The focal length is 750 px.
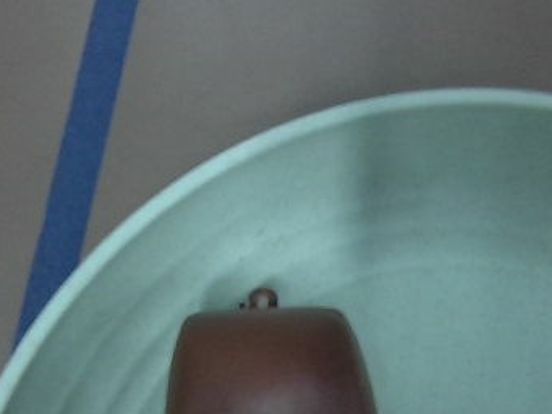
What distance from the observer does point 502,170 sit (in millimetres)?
156

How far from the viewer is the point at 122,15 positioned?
0.580 feet

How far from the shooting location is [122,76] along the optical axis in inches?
6.82

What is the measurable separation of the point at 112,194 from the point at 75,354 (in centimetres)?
4.1

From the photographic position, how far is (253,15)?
178mm

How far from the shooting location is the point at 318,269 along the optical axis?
15.8cm

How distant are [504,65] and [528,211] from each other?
3.9 cm

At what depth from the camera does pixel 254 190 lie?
14.8cm

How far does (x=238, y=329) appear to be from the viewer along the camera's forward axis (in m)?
0.130

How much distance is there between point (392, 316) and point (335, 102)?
51 millimetres

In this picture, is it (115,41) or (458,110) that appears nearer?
(458,110)

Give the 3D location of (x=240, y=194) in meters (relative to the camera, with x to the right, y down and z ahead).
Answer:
(-0.007, -0.002, 0.147)

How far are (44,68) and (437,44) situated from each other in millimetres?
91

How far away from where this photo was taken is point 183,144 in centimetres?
17.0

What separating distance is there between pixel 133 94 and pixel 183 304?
5.2 cm

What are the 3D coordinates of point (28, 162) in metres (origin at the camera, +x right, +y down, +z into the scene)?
(-0.055, -0.010, 0.167)

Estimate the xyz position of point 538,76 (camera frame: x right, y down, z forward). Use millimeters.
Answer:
(61, -30, 178)

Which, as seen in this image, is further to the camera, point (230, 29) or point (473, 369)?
point (230, 29)

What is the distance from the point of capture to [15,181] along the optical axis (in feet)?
0.545

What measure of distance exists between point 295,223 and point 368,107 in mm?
28
